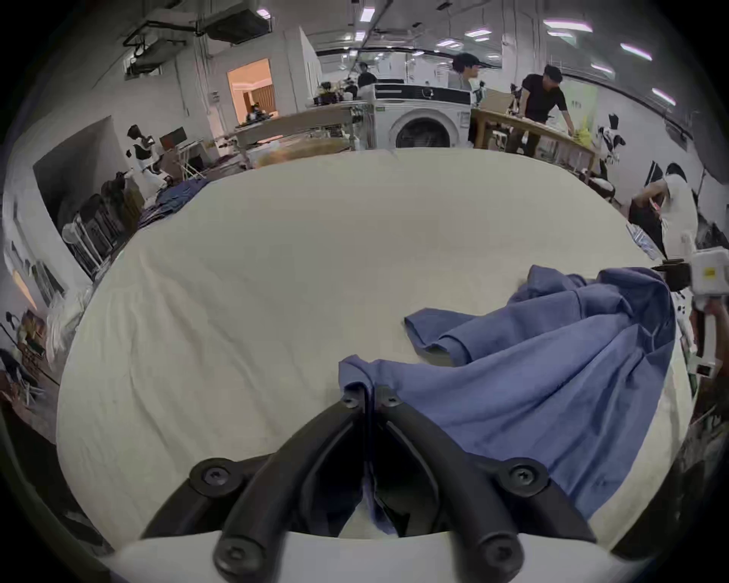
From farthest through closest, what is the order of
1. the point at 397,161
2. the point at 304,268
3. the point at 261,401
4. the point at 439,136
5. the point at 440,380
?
the point at 439,136
the point at 397,161
the point at 304,268
the point at 261,401
the point at 440,380

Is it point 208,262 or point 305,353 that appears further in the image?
point 208,262

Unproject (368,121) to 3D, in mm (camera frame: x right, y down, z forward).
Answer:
(20, -985, 993)

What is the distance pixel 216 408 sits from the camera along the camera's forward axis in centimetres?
16.6

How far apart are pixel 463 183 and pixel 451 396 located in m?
0.510

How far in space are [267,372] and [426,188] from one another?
465mm

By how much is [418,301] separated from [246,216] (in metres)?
0.401

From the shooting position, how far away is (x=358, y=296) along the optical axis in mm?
251

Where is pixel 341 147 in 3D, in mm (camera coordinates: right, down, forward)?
(-159, -982, 1251)

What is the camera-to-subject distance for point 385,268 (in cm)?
27.8

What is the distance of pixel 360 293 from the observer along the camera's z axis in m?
0.253

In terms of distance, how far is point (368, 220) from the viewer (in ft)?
1.169

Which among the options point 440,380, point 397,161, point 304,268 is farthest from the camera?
point 397,161

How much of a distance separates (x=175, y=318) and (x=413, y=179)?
564 mm

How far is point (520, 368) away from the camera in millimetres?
134

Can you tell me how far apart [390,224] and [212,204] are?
0.538m

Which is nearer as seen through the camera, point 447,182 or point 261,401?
point 261,401

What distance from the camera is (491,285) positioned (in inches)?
9.77

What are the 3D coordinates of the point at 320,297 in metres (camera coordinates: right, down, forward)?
(-0.053, 0.006, 0.253)

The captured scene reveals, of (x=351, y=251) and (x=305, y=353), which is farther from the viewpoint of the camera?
(x=351, y=251)

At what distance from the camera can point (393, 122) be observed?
3.131 feet

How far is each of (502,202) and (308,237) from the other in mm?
420

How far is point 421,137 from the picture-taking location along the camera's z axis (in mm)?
1053
